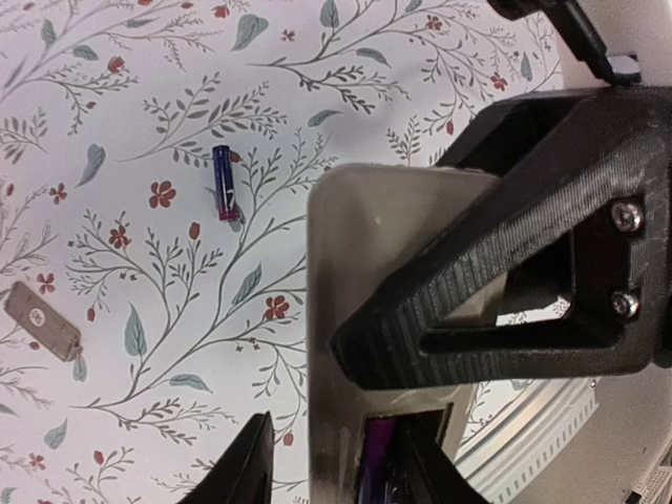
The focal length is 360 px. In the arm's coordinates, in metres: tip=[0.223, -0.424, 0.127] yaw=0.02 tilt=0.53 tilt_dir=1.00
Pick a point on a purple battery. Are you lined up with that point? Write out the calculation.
Purple battery: pixel (221, 152)
Where the gripper would land: (334, 432)
Error right in the picture ≈ -0.030 m
Error up in the picture ≈ 0.107 m
Picture right, in the arm's axes = (cos(yaw), sin(yaw)) = (cos(0.02), sin(0.02)) = (1.000, 0.020)
Picture up, in the arm's axes = (-sin(yaw), cos(yaw)) = (-0.020, 1.000)
Move = error right × picture right + error up × picture up = -0.030 × (1.000, 0.020) + 0.107 × (-0.020, 1.000) = (-0.032, 0.106) m
New position = tip + move = (0.223, -0.424) + (-0.032, 0.106) = (0.191, -0.318) m
Distance to move = √((-0.032)² + 0.106²) = 0.111 m
Lined up (within 0.02 m)? 0.111 ≥ 0.02, so no
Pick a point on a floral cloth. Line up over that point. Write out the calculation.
Floral cloth: pixel (122, 91)
Where the gripper would land: (334, 432)
Error right in the picture ≈ -0.097 m
Error up in the picture ≈ 0.149 m
Picture right, in the arm's axes = (cos(yaw), sin(yaw)) = (cos(0.02), sin(0.02)) = (1.000, 0.020)
Picture up, in the arm's axes = (-sin(yaw), cos(yaw)) = (-0.020, 1.000)
Move = error right × picture right + error up × picture up = -0.097 × (1.000, 0.020) + 0.149 × (-0.020, 1.000) = (-0.100, 0.147) m
New position = tip + move = (0.223, -0.424) + (-0.100, 0.147) = (0.123, -0.277) m
Distance to move = √((-0.100)² + 0.147²) = 0.178 m
Lined up before the move (within 0.02 m)? 0.178 ≥ 0.02, so no
